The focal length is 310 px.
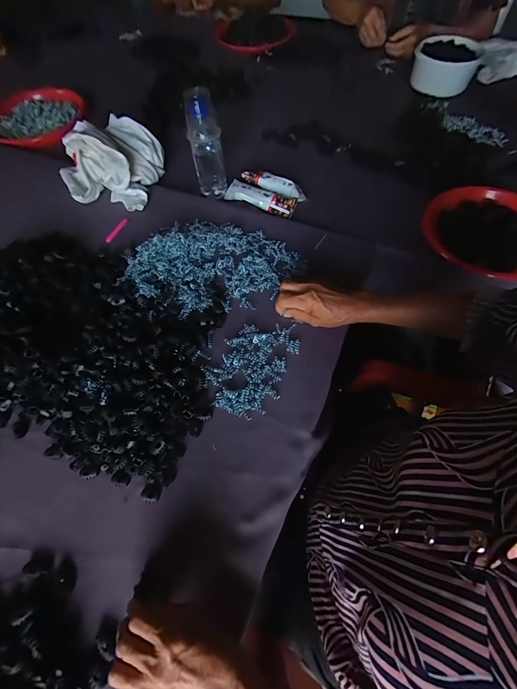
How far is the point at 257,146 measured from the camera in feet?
2.680

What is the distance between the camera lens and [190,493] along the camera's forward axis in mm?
385

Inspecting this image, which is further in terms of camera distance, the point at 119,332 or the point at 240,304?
the point at 240,304

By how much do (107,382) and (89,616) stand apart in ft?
0.835

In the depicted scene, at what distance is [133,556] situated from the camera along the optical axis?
0.358 metres

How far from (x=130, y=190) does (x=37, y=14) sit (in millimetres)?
1138

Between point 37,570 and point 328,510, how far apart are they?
337mm

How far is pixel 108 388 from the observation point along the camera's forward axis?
0.412 m

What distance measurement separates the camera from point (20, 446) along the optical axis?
1.382 ft

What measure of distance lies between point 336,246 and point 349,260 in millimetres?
37

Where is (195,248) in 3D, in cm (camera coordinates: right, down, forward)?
(-11.6, -17.5, 56.5)

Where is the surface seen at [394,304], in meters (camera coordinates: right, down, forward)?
(0.189, -0.056, 0.431)

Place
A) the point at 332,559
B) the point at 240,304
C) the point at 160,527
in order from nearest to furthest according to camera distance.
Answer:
the point at 332,559, the point at 160,527, the point at 240,304

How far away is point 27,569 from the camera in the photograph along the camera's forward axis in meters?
0.351

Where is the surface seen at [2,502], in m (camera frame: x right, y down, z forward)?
(-0.324, 0.200, 0.391)

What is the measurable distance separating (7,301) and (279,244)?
452mm

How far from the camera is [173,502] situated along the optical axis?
0.380m

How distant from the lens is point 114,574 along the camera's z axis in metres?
0.349

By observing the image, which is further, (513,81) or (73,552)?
(513,81)

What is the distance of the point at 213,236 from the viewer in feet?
1.902

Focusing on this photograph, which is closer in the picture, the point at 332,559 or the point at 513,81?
the point at 332,559

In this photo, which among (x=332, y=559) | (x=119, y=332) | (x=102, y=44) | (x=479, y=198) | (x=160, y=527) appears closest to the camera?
(x=332, y=559)

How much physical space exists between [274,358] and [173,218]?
36.9 cm
